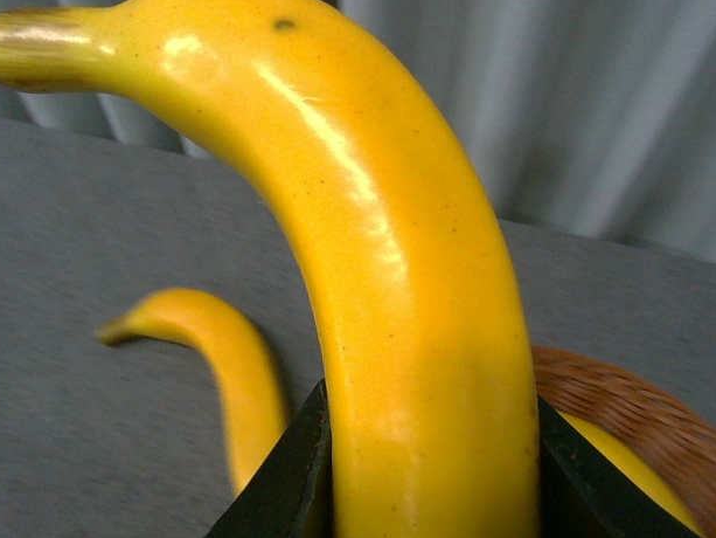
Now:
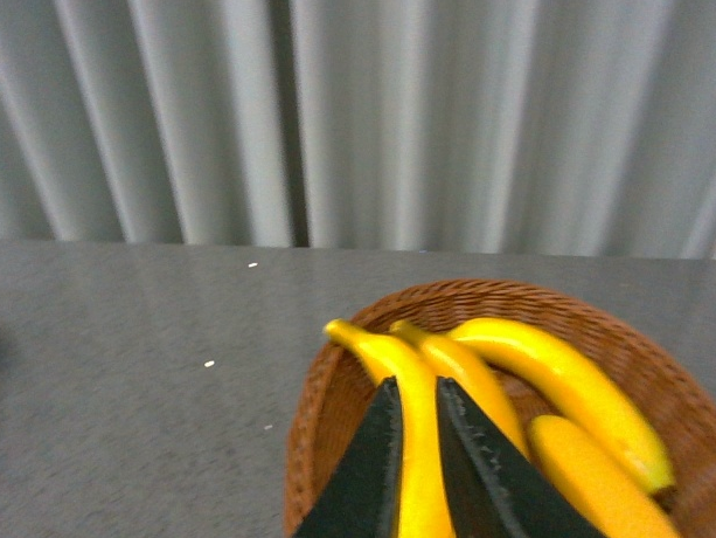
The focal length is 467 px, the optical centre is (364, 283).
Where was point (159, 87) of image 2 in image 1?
out of view
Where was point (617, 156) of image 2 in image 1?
out of view
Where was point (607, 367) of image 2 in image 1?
out of view
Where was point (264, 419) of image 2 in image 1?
hidden
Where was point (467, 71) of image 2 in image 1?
out of view
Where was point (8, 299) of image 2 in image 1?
out of view
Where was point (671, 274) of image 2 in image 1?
out of view
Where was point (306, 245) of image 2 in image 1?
hidden
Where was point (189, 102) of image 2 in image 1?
out of view
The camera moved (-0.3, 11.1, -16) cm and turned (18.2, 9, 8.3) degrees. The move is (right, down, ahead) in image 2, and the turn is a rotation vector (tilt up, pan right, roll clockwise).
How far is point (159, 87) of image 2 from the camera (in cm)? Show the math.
Match in image 1: out of view, so can't triangulate
Depth ~ 52.6 cm
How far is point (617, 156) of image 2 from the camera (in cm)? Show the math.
Match in image 1: out of view, so can't triangulate
Depth ~ 55.1 cm
